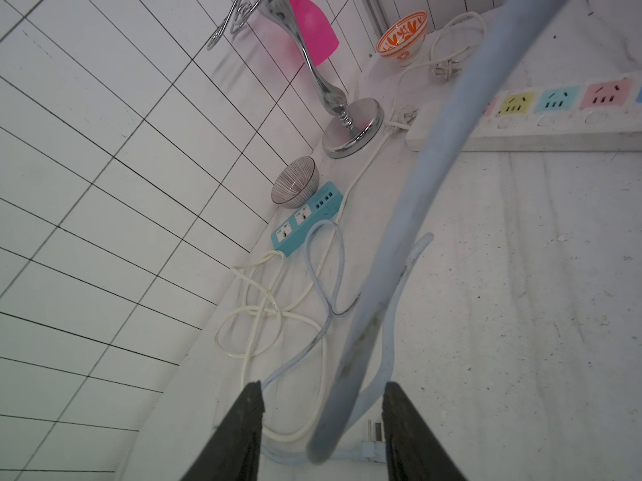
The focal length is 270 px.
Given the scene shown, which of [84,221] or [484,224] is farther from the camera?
[84,221]

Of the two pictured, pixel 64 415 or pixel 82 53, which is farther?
pixel 64 415

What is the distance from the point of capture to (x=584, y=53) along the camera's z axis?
0.362 metres

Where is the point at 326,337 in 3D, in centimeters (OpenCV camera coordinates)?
(0.7, 12.4, 36.7)

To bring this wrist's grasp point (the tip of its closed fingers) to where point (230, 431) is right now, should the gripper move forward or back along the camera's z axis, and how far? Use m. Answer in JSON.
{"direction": "back", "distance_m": 0.024}

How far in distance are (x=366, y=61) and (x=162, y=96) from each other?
21.25 inches

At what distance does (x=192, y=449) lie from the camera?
1.318 ft

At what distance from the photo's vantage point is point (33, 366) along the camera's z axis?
16.08 inches

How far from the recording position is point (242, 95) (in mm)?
551

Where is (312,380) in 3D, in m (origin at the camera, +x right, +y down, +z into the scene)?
(-0.011, 0.170, 0.347)

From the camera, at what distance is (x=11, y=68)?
0.347 m

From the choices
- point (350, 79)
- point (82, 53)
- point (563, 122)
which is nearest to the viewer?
point (563, 122)

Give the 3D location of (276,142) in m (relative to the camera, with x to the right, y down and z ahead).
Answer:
(-0.102, -0.212, 0.621)

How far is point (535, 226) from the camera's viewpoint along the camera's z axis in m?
0.290

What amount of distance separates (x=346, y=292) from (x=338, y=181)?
0.226 meters

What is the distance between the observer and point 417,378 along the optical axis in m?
0.282

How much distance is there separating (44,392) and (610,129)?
81.3 centimetres

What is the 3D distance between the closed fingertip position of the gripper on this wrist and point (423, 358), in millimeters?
232

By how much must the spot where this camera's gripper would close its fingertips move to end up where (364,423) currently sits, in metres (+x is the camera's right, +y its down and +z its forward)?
(0.048, 0.133, 0.194)

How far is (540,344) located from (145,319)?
1.928ft

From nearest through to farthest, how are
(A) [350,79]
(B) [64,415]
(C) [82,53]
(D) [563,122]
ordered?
(D) [563,122]
(C) [82,53]
(B) [64,415]
(A) [350,79]

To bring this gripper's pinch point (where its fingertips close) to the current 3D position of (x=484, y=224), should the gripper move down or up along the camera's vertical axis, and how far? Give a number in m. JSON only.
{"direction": "up", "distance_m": 0.069}

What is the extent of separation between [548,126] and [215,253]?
1.854 feet

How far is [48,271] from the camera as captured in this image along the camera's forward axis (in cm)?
40.3

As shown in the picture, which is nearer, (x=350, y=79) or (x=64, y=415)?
(x=64, y=415)

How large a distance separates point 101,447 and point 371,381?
21.20 inches

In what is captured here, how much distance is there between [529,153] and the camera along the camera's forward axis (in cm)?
33.6
